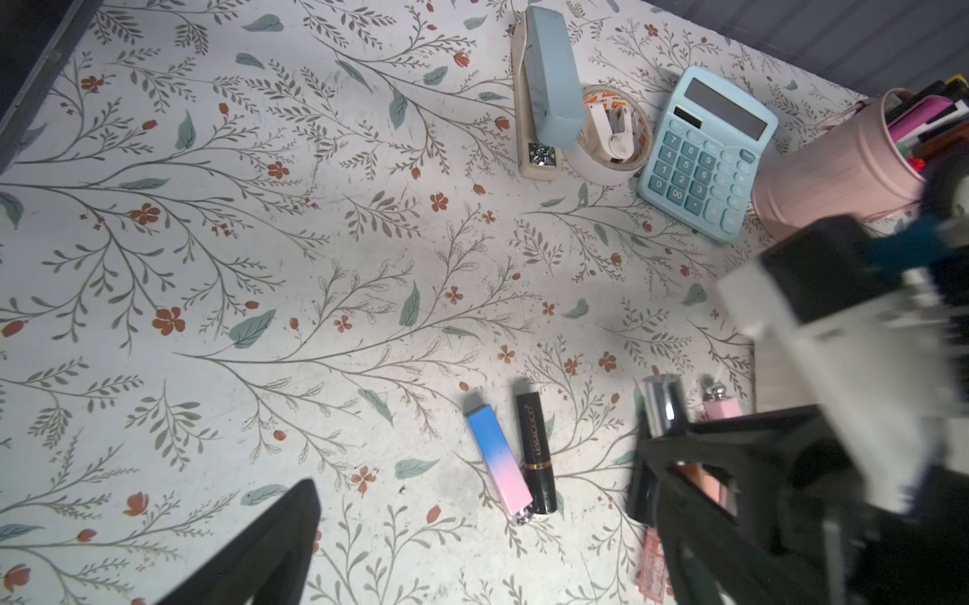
What depth does the camera see the pink pen cup at x=849, y=173 at, in millimeters? Use a full sentence. Answer: The estimated depth of the pink pen cup at x=849, y=173 from the camera is 303 millimeters.
What depth does the camera see the gloss tube at x=499, y=461 at, in millimeters? Use a full sentence. Answer: The estimated depth of the gloss tube at x=499, y=461 from the camera is 237 millimeters.
What depth does the camera see the stapler at x=550, y=110 at, in millimeters? Use a full sentence. Answer: The estimated depth of the stapler at x=550, y=110 from the camera is 264 millimeters.
What depth does the camera see the light blue calculator at x=714, y=124 at, in millimeters? Use a full sentence. Answer: The estimated depth of the light blue calculator at x=714, y=124 from the camera is 359 millimeters.
Does the end effector need a leftward or rightward shift to align with the gloss tube at x=499, y=461? Use a full sentence. Answer: Compared with the jaws, the gloss tube at x=499, y=461 is off to the right.
Tell me whether the light blue calculator at x=714, y=124 is left or right of the end effector. Use a full sentence. Answer: In the photo, the light blue calculator at x=714, y=124 is found to the right of the gripper.
Which way is the stapler at x=550, y=110 from the fingertips, left or right, and how far, in millimeters? Use a full sentence. Answer: The lateral offset of the stapler at x=550, y=110 from the gripper fingertips is 52 millimeters right.
What's the horizontal offset of the pink pen cup at x=849, y=173 from the tool tip in this view, in millimeters? Use a full sentence. Answer: Compared with the fingertips, the pink pen cup at x=849, y=173 sits off to the side by 327 millimeters right.
